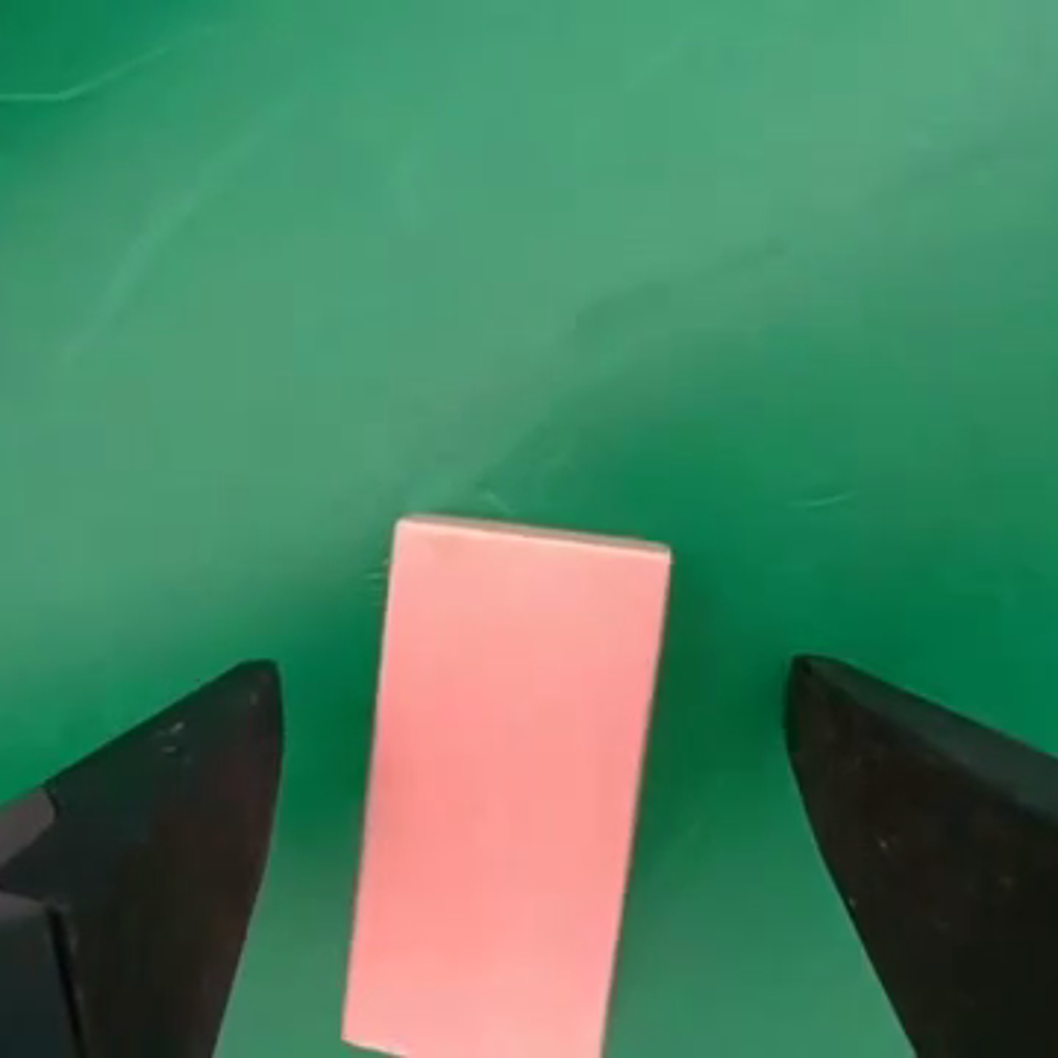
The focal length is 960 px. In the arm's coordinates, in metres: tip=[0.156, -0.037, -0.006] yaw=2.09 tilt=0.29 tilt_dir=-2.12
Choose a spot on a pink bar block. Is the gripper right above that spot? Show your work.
Pink bar block: at (524, 630)
Spot straight below the gripper: (530, 701)
Error right in the picture ≈ 0.000 m
Error up in the picture ≈ 0.009 m
Picture right, in the arm's axes = (cos(yaw), sin(yaw)) = (cos(2.09), sin(2.09)) = (-0.496, 0.868)
Picture up, in the arm's axes = (-sin(yaw), cos(yaw)) = (-0.868, -0.496)
Move = error right × picture right + error up × picture up = 0.000 × (-0.496, 0.868) + 0.009 × (-0.868, -0.496) = (-0.008, -0.004) m
Target = tip + move = (0.156, -0.037) + (-0.008, -0.004) = (0.148, -0.041) m
Length of the move = √((-0.008)² + (-0.004)²) = 0.009 m
Lined up (within 0.02 m)? 0.009 < 0.02, so yes
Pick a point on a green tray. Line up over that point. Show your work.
Green tray: at (27, 304)
Spot straight below the gripper: (530, 701)
Error right in the picture ≈ -0.067 m
Error up in the picture ≈ 0.048 m
Picture right, in the arm's axes = (cos(yaw), sin(yaw)) = (cos(2.09), sin(2.09)) = (-0.496, 0.868)
Picture up, in the arm's axes = (-sin(yaw), cos(yaw)) = (-0.868, -0.496)
Move = error right × picture right + error up × picture up = -0.067 × (-0.496, 0.868) + 0.048 × (-0.868, -0.496) = (-0.008, -0.082) m
Target = tip + move = (0.156, -0.037) + (-0.008, -0.082) = (0.148, -0.119) m
Length of the move = √((-0.008)² + (-0.082)²) = 0.082 m
Lined up before moving (within 0.02 m)? 0.082 ≥ 0.02, so no
